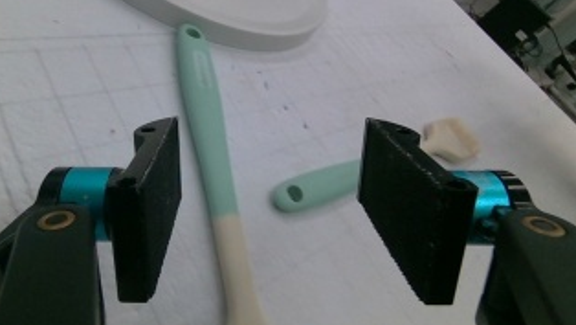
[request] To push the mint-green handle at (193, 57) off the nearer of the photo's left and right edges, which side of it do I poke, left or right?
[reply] right
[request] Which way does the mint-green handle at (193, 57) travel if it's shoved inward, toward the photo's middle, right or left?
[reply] right
